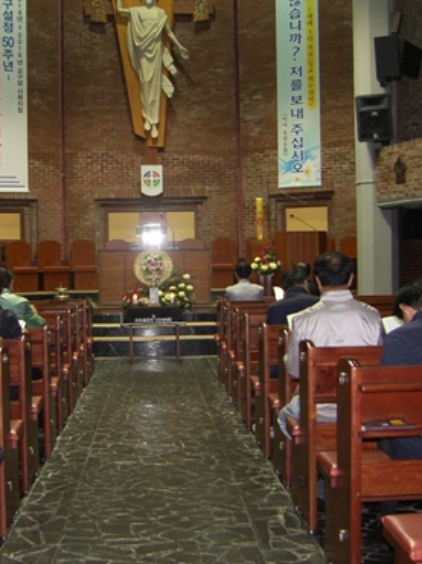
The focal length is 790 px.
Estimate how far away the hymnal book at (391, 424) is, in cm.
325.0
